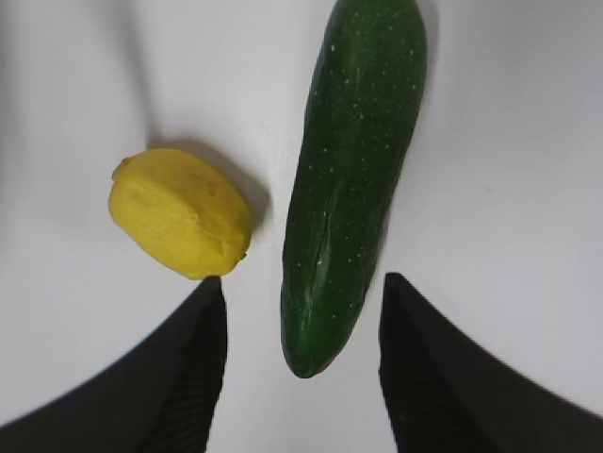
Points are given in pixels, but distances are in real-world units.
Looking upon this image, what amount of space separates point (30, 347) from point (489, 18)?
0.310m

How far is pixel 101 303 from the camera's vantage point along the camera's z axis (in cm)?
26.8

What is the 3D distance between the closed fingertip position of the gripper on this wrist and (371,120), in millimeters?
80

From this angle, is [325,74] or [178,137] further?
[178,137]

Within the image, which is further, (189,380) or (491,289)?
(491,289)

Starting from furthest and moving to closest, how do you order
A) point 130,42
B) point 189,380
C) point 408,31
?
point 130,42
point 408,31
point 189,380

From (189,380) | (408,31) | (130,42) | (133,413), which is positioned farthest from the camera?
(130,42)

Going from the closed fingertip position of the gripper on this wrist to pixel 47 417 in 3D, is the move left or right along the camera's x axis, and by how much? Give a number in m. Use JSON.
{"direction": "left", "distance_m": 0.034}

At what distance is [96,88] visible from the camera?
224mm

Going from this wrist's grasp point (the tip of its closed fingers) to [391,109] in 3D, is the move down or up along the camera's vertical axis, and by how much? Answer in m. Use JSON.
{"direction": "up", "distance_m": 0.062}

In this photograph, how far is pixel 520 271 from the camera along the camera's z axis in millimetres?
222

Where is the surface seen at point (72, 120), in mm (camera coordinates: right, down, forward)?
(-115, -44, 232)

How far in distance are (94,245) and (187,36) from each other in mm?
124

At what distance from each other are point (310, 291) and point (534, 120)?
0.120m

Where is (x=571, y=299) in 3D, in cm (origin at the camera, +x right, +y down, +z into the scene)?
(12.8, 4.3, 22.3)

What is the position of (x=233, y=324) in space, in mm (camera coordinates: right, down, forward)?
(-39, 64, 259)

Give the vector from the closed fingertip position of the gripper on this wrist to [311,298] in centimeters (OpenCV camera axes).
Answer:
(0.4, 1.2, 7.2)

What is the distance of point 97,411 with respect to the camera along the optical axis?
0.065 meters

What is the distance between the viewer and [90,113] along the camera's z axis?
9.02 inches

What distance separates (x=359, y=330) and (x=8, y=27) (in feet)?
0.752

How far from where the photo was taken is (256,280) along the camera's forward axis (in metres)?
0.247

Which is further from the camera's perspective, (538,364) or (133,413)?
(538,364)

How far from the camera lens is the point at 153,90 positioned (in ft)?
0.724

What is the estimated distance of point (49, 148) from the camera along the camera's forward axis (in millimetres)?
239

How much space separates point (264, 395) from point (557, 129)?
20.8 cm

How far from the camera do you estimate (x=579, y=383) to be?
23.6cm

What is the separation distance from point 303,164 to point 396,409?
10.6cm
